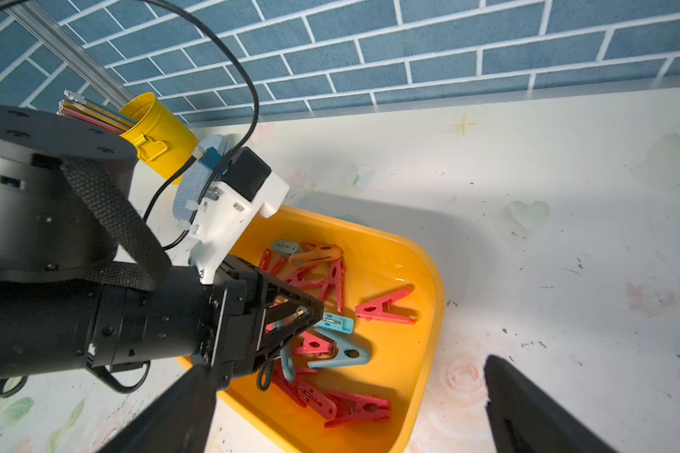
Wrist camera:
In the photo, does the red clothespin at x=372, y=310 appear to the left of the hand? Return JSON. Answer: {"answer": false}
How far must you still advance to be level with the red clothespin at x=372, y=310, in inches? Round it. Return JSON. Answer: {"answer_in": 6}
